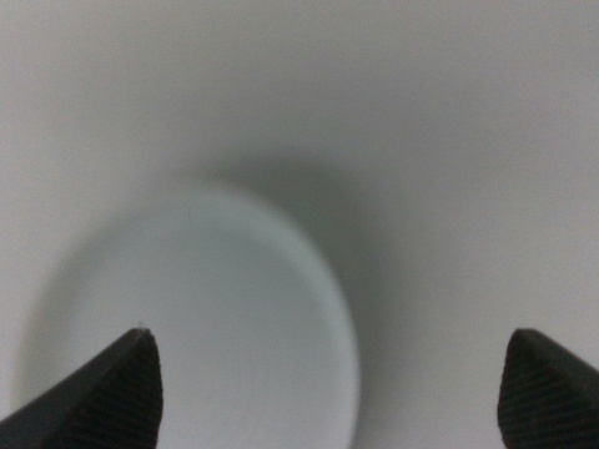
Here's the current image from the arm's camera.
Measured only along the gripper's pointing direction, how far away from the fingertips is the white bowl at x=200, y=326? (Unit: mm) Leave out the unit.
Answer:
154
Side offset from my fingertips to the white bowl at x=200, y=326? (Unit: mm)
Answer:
57 to the left
